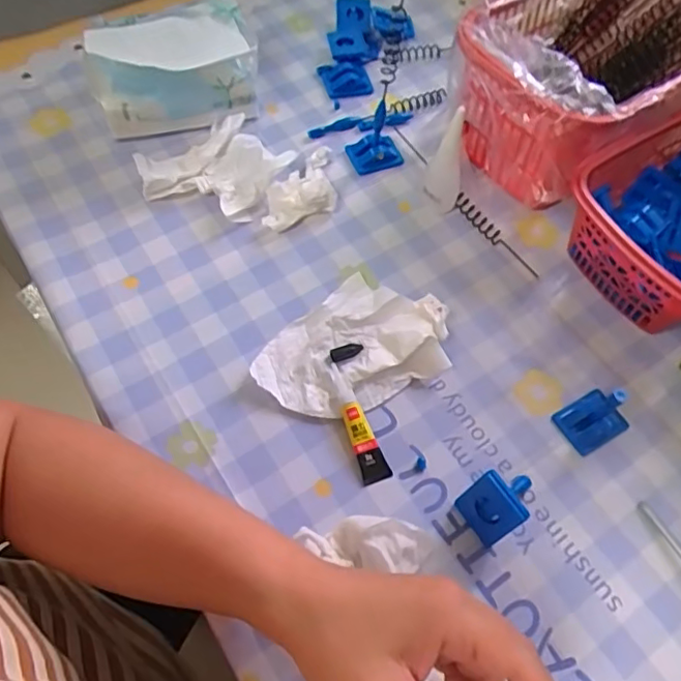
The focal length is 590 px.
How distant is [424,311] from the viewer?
0.432 meters

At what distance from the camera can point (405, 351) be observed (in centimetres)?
42.1

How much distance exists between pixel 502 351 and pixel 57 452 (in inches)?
12.00

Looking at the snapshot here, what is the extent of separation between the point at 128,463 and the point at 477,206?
34.2 centimetres

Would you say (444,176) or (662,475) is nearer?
(662,475)

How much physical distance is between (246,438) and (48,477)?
125 millimetres

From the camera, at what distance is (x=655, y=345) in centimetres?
45.1

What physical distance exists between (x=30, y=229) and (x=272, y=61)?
0.991ft

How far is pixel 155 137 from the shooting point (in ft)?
1.720

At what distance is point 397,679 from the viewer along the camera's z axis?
250mm

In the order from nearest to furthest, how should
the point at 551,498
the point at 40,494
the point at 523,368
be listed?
the point at 40,494
the point at 551,498
the point at 523,368

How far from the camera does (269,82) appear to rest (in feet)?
1.910

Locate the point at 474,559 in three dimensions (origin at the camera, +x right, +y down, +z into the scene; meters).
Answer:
(0.083, 0.136, 0.369)

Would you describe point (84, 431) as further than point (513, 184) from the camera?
No

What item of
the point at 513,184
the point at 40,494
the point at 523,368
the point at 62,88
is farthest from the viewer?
the point at 62,88

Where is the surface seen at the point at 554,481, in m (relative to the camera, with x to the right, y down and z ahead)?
(0.143, 0.094, 0.396)

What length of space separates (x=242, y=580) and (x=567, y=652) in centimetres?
20.1

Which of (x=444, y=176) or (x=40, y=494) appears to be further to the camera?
(x=444, y=176)

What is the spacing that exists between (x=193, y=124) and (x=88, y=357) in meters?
0.234

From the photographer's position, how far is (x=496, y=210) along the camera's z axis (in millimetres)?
504

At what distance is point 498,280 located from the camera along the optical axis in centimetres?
47.8

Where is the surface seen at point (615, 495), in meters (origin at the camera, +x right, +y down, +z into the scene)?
(0.181, 0.102, 0.392)

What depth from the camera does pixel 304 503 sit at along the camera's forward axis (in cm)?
38.2
